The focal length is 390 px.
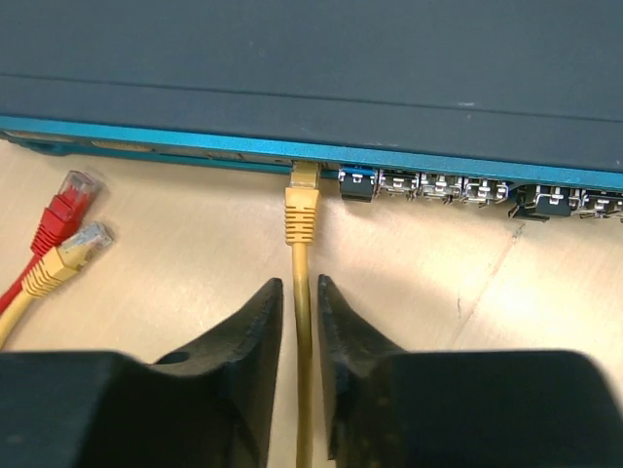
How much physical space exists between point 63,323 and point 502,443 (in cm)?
20.2

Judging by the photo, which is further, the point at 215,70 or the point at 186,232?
the point at 186,232

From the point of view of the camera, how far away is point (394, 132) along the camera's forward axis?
0.421ft

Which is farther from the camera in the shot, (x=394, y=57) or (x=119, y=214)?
(x=119, y=214)

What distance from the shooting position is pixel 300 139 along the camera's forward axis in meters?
0.13

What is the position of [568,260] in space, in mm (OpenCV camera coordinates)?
(106, 10, 158)

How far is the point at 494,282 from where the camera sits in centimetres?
16.1

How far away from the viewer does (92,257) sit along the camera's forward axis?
18.0cm

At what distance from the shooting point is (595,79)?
0.12 meters

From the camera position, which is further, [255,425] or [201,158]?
[201,158]

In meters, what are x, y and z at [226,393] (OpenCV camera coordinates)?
(-0.012, 0.022, 0.054)

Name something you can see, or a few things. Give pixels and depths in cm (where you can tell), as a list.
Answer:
- table (157,272): 17.7 cm
- spare yellow plug (87,242): 17.4 cm
- switch port (304,165): 14.2 cm
- loose red plug (63,200): 17.2 cm
- teal switch (311,68): 13.3 cm
- yellow cable (304,331)

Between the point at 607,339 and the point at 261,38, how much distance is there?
0.587ft

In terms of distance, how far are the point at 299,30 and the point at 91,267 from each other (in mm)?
140

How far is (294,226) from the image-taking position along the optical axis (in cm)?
14.1

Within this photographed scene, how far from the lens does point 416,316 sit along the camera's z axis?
16.4cm

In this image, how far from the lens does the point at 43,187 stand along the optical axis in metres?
0.19
